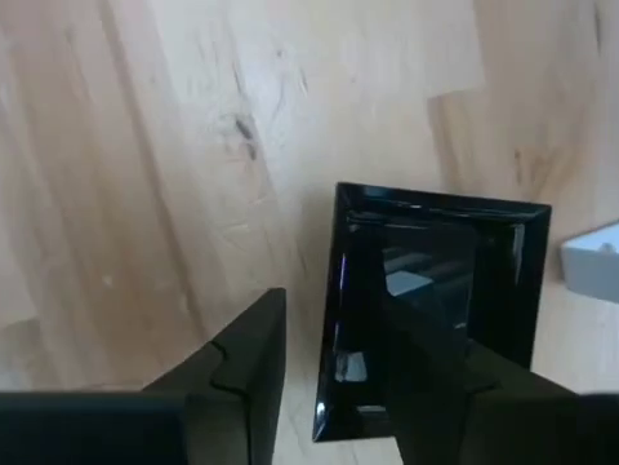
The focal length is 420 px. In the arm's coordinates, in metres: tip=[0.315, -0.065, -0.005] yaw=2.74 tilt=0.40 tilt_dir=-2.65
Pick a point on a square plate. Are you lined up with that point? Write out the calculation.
Square plate: at (435, 304)
Where the gripper would land: (328, 306)
Offset right in the picture ≈ 0.025 m
Offset up in the picture ≈ 0.002 m
Picture right, in the arm's axes = (cos(yaw), sin(yaw)) = (cos(2.74), sin(2.74)) = (-0.920, 0.391)
Picture up, in the arm's axes = (-sin(yaw), cos(yaw)) = (-0.391, -0.920)
Move = offset right × picture right + offset up × picture up = 0.025 × (-0.920, 0.391) + 0.002 × (-0.391, -0.920) = (-0.024, 0.008) m
Goal = tip + move = (0.315, -0.065) + (-0.024, 0.008) = (0.291, -0.057) m
Distance to move = √((-0.024)² + 0.008²) = 0.025 m
Lined up (within 0.02 m)? 0.025 ≥ 0.02, so no
